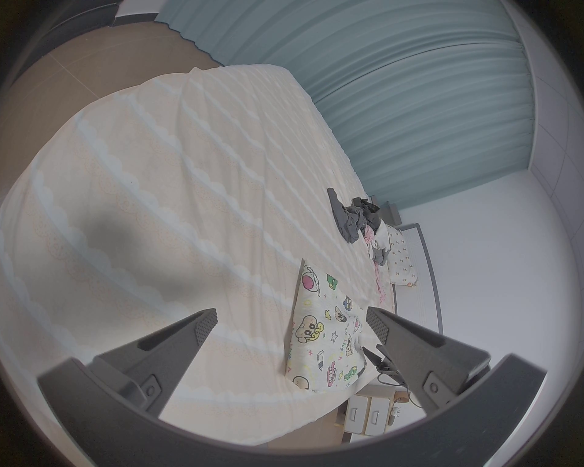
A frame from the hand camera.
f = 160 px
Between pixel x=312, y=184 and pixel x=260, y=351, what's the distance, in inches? 16.5 inches
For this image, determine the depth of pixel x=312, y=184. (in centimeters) 45.1 centimeters
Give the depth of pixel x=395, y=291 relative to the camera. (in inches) 55.3 inches
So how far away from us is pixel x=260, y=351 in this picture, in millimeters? 181 millimeters
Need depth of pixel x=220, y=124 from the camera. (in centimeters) 22.9 centimeters
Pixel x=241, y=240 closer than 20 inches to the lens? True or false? true
